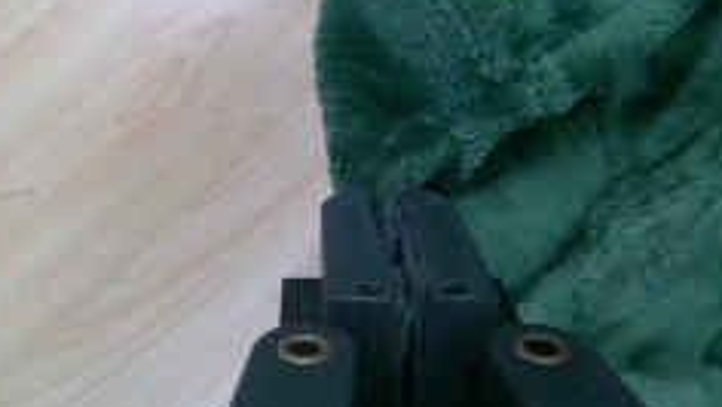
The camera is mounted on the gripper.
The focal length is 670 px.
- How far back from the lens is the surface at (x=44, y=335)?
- 20.4 cm
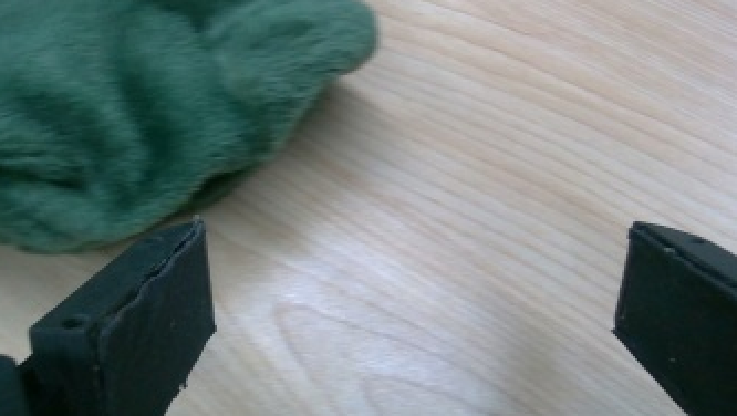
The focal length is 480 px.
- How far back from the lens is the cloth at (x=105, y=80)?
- 12.1 cm
